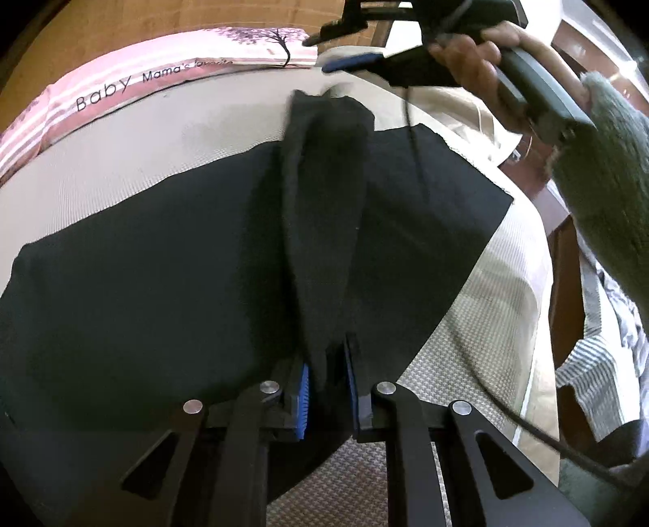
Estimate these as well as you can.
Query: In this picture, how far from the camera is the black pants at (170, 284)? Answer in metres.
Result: ~0.115 meters
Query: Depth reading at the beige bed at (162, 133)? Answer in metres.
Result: ~0.192 meters
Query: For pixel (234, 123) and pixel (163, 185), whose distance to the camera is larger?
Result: pixel (234, 123)
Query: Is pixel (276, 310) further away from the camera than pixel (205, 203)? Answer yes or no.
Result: no
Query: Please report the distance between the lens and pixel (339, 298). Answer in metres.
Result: ~0.133 meters
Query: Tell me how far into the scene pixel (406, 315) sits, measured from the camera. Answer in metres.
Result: ~0.139 meters
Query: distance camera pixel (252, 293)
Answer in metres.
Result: ~0.125 meters
